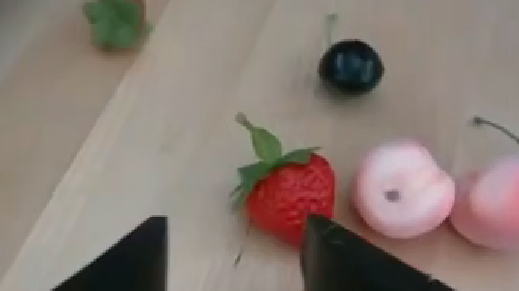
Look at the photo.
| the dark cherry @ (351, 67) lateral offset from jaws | right: 5.4 cm |
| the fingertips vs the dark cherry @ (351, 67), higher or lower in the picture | lower |
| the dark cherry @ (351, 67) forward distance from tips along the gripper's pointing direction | 10.1 cm |
